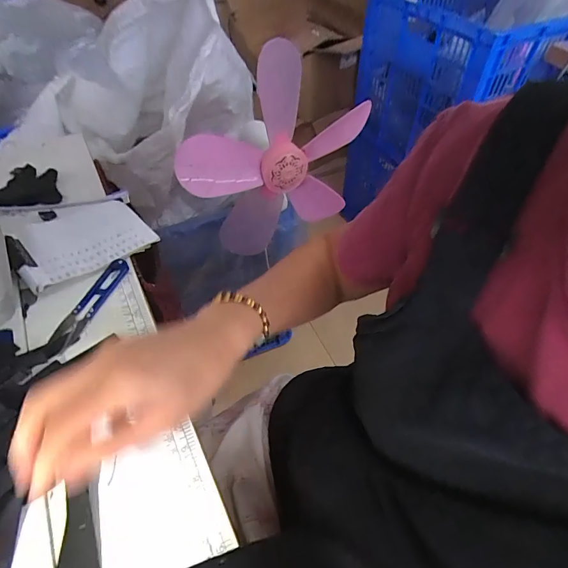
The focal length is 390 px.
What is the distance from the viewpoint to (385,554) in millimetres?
310

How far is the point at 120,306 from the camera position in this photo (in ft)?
1.333

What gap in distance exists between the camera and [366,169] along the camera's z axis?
1347 mm

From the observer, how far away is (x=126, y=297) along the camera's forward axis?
1.362 feet

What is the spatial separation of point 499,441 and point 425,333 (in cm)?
6.3

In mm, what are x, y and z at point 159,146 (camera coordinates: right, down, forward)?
(-170, -189, 530)

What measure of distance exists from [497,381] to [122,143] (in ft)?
2.230

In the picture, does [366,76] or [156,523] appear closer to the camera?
[156,523]

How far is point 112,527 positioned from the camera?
284 millimetres

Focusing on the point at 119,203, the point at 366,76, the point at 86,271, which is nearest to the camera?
the point at 86,271

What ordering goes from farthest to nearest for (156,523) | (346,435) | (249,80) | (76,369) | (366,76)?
(366,76) > (249,80) > (346,435) > (156,523) > (76,369)

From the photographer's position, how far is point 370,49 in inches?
40.13

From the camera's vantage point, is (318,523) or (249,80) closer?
(318,523)

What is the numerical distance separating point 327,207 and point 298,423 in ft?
1.189

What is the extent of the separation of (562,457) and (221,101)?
2.016 feet

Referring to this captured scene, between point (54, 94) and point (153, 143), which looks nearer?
point (153, 143)

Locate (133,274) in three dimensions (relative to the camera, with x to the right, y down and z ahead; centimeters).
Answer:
(-17.0, -1.0, 43.5)

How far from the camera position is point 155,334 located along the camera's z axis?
0.240 m

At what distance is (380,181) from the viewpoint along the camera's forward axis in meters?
1.407

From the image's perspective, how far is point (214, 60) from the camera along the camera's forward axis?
1.612ft

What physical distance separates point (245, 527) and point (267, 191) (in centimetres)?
42.1

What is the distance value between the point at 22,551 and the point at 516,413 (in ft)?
1.064

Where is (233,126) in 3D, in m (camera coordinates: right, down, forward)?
(-0.092, -0.288, 0.703)
